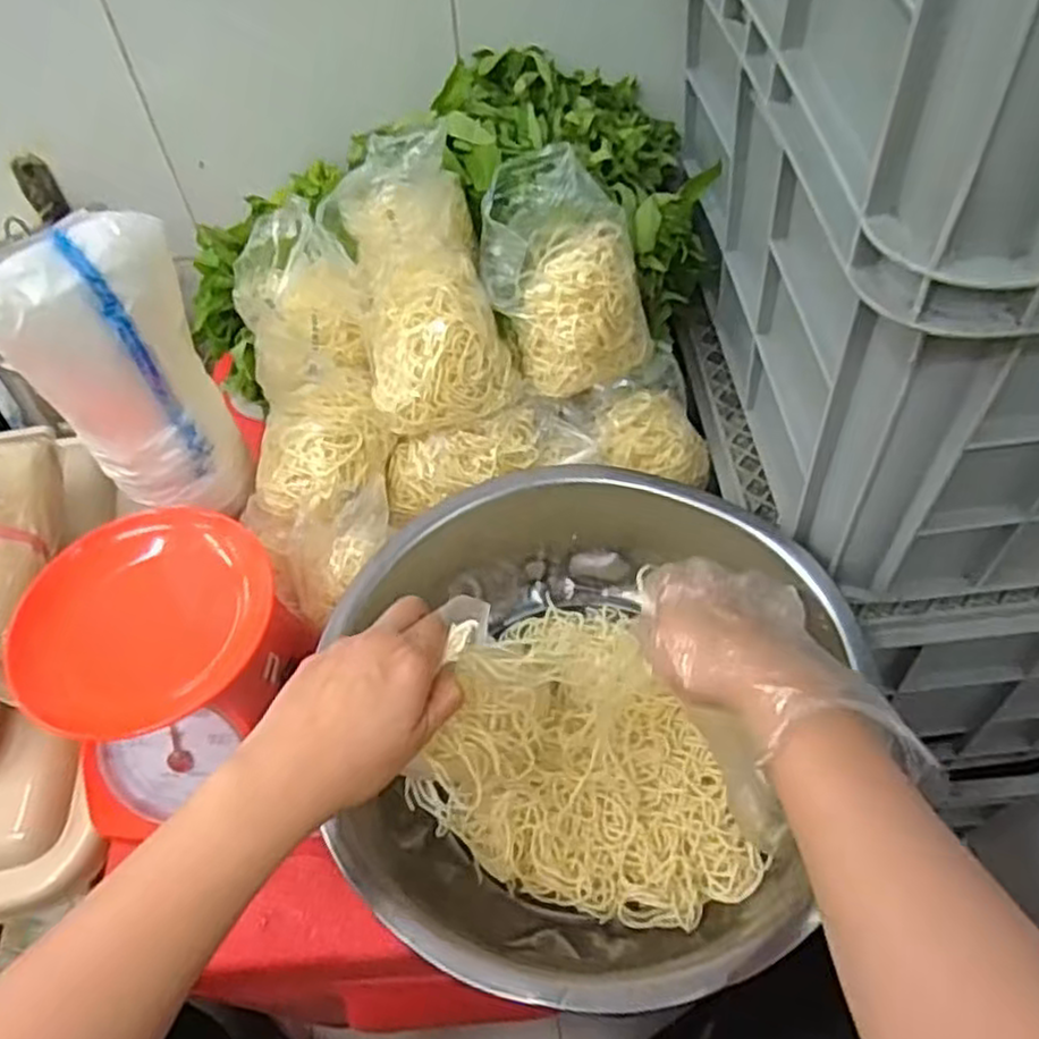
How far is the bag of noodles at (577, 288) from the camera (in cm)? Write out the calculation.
Edges: (521, 155), (598, 388)
Physical span ≈ 20.6 cm
Span in the image = sqrt((598 - 521)^2 + (388 - 155)^2) = 245 px
Focal length ≈ 820 px
Distance from the camera = focal length * physical span / span in the image = 820 * 20.6 / 245 = 68.9 cm
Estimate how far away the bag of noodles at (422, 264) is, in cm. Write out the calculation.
Edges: (373, 136), (460, 426)
Physical span ≈ 24.6 cm
Span in the image = sqrt((460 - 373)^2 + (426 - 136)^2) = 303 px
Distance from the camera = focal length * physical span / span in the image = 820 * 24.6 / 303 = 66.6 cm
